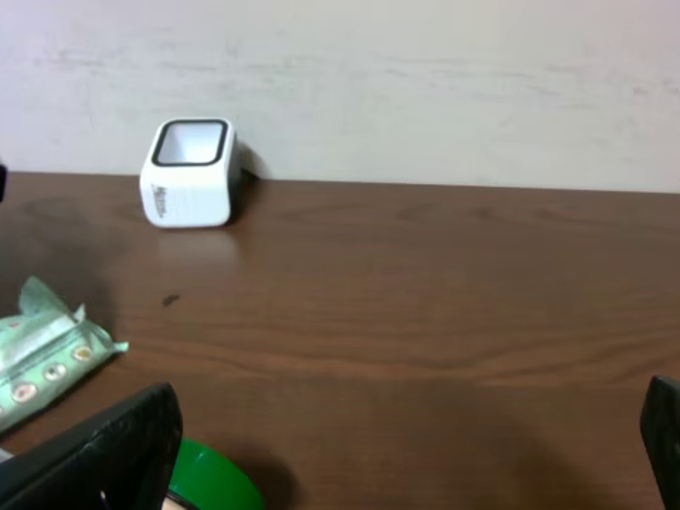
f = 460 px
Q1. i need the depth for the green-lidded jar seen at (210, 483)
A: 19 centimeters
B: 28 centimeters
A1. A

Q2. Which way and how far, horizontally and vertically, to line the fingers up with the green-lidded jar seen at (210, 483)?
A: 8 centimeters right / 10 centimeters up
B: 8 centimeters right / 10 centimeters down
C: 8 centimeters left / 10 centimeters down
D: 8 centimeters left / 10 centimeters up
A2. C

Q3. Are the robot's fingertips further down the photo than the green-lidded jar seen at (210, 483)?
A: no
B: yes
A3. A

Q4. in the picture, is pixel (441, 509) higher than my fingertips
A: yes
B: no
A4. B

